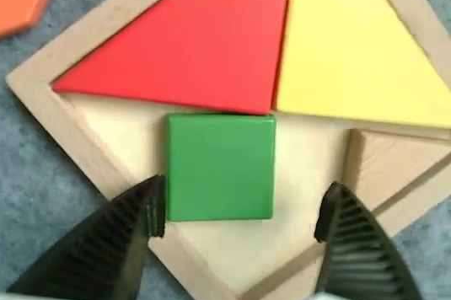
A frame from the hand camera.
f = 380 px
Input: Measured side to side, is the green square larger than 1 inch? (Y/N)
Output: Y
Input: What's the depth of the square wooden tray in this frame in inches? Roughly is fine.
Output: roughly 5 inches
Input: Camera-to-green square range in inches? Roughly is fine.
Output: roughly 5 inches
